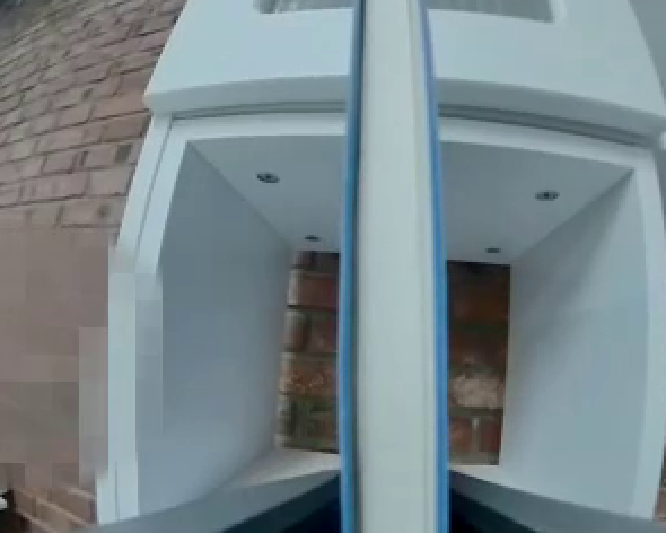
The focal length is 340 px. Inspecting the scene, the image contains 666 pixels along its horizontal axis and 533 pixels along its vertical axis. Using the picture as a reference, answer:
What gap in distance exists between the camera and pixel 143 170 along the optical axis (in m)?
0.190

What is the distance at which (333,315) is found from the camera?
45.6 centimetres

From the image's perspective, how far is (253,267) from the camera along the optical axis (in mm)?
293

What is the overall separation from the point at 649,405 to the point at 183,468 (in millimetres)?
265

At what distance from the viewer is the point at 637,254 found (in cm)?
13.5

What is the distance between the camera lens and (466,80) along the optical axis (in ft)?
0.484

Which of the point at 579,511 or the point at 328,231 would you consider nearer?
the point at 579,511

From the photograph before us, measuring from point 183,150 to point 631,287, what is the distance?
0.257 meters

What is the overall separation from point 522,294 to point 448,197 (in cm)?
15.7

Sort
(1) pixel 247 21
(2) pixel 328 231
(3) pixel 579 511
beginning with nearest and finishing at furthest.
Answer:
(3) pixel 579 511 < (1) pixel 247 21 < (2) pixel 328 231

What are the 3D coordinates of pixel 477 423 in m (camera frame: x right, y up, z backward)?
(0.186, -0.206, -0.389)

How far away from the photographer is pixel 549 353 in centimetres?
22.9

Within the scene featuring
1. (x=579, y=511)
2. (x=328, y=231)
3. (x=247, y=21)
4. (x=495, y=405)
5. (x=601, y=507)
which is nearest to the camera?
(x=579, y=511)

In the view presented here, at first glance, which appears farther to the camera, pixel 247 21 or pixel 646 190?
pixel 247 21

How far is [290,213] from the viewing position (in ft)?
0.940

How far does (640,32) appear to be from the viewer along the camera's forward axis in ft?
0.449

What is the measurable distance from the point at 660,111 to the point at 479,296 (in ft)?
1.081

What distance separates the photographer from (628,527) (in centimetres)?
4.1

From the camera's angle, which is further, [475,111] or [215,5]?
[215,5]

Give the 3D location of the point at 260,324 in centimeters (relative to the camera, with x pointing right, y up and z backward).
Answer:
(-6.7, -5.2, -31.2)

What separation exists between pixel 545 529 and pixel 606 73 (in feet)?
0.680

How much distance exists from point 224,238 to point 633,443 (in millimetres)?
277

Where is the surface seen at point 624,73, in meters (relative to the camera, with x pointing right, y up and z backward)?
(0.151, 0.111, -0.133)
